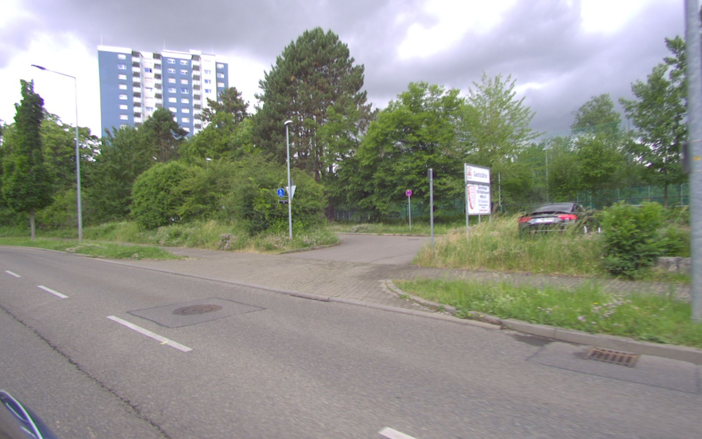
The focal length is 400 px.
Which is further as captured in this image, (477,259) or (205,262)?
(205,262)

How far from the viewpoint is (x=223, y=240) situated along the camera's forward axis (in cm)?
2141

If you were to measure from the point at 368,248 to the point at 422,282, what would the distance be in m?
10.4

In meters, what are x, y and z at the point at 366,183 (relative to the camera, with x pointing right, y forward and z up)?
(1.25, 32.89, 2.87)

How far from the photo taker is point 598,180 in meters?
24.9

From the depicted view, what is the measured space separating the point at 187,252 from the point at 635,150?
2686 cm

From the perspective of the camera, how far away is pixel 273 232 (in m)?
20.0

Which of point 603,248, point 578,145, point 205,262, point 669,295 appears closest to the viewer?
point 669,295

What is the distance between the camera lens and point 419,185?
28.7 meters

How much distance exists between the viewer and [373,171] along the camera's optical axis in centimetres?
3404

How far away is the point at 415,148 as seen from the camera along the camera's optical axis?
30.9 metres

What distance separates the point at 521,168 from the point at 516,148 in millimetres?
1707

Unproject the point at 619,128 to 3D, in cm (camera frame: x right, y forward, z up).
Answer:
(1790, 2681, 589)

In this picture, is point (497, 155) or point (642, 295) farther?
point (497, 155)

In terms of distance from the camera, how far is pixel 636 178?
2547 centimetres

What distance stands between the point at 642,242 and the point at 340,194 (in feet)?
90.3

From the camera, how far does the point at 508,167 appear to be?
974 inches

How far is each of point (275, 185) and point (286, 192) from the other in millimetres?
965

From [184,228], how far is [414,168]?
16575 mm

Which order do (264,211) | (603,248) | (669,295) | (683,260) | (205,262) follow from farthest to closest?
(264,211) → (205,262) → (603,248) → (683,260) → (669,295)

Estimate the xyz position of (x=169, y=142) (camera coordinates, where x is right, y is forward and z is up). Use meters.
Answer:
(-28.16, 61.39, 11.56)

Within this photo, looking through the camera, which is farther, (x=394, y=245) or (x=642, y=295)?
(x=394, y=245)

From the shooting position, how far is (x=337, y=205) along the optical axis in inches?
1455
